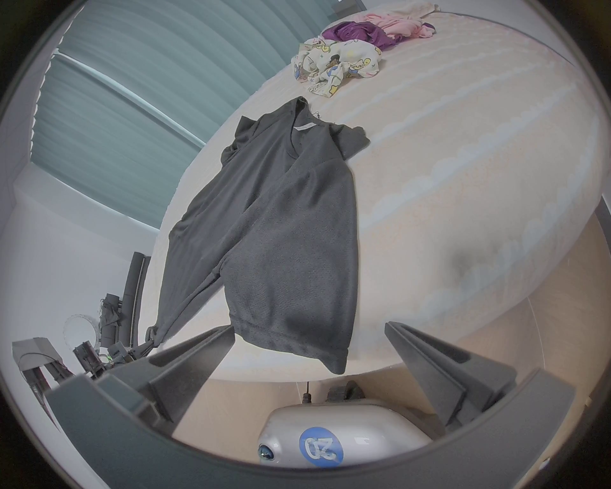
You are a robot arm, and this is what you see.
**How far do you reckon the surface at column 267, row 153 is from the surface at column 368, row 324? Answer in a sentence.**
The segment joining the surface at column 267, row 153 and the surface at column 368, row 324 has a length of 27.4 cm.

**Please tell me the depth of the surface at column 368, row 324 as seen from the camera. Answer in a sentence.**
Looking through the camera, the surface at column 368, row 324 is about 9.8 cm away.

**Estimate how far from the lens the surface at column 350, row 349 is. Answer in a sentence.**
From where the picture was taken, the surface at column 350, row 349 is about 9.8 cm away.

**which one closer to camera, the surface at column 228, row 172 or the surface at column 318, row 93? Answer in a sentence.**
In the depth comparison of the surface at column 228, row 172 and the surface at column 318, row 93, the closer one is the surface at column 318, row 93.

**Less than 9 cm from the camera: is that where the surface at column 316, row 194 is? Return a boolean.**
false

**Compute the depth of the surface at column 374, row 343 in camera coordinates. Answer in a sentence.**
Looking through the camera, the surface at column 374, row 343 is about 9.2 cm away.

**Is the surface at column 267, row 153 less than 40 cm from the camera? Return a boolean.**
true

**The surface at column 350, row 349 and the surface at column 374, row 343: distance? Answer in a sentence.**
The 3D distance between the surface at column 350, row 349 and the surface at column 374, row 343 comes to 1.7 cm.

